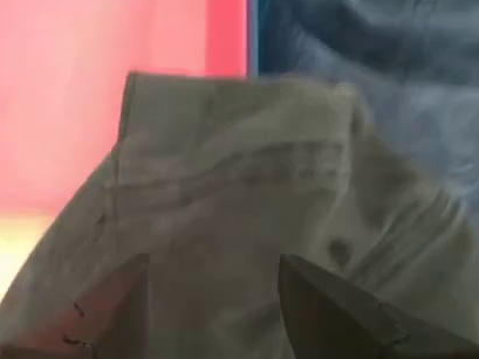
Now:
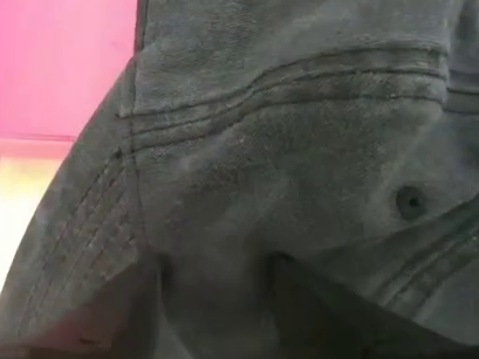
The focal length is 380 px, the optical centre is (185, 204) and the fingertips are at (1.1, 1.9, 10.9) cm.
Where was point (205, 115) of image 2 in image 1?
[175, 188]
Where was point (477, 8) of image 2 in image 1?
[361, 117]
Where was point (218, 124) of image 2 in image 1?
[186, 195]
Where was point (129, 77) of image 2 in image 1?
[113, 159]
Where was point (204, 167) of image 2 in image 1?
[176, 229]
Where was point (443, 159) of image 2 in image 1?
[354, 219]
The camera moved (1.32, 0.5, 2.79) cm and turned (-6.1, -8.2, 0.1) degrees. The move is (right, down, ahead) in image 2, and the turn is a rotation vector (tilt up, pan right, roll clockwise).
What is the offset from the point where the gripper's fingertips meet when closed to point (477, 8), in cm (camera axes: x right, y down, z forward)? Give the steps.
In image 1: (361, 117)
Lens distortion: small
With the camera's turn undone = (361, 117) rotated by (6.1, 8.2, -0.1) degrees = (439, 63)
Parallax in y = 63 − 8 = 55 px
Pixels from centre = 63 − 204 = -141 px
Depth = (focal length × move down − pixels from centre × move ahead) ÷ parallax = (380 × 0.5 − (-141) × 2.79) ÷ 55 = (190 − (-393.39)) ÷ 55 = 583.39 ÷ 55 = 10.6 cm
Right of the camera = (x − centre x) × depth ÷ focal length = (477 − 185) × 10.6 ÷ 380 = 8.1 cm
Down from the camera = (y − centre y) × depth ÷ focal length = (8 − 204) × 10.6 ÷ 380 = -5.5 cm
Offset = (right, down, depth) − fingertips = (8.1, -5.5, 10.6) − (1.1, 1.9, 10.9) = (7.0, -7.4, -0.3) cm
Is that point where the fingertips would close? no
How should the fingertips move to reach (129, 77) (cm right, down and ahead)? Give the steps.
In image 1: (113, 159)
Lens distortion: small
With the camera's turn undone = (113, 159) rotated by (6.1, 8.2, -0.1) degrees = (167, 118)
Parallax in y = 118 − 77 = 41 px
Pixels from centre = 118 − 204 = -86 px
Depth = (focal length × move down − pixels from centre × move ahead) ÷ parallax = (380 × 0.5 − (-86) × 2.79) ÷ 41 = (190 − (-239.94)) ÷ 41 = 429.94 ÷ 41 = 10.5 cm
Right of the camera = (x − centre x) × depth ÷ focal length = (129 − 185) × 10.5 ÷ 380 = -1.5 cm
Down from the camera = (y − centre y) × depth ÷ focal length = (77 − 204) × 10.5 ÷ 380 = -3.5 cm
Offset = (right, down, depth) − fingertips = (-1.5, -3.5, 10.5) − (1.1, 1.9, 10.9) = (-2.6, -5.4, -0.4) cm
Is that point where the fingertips would close? no
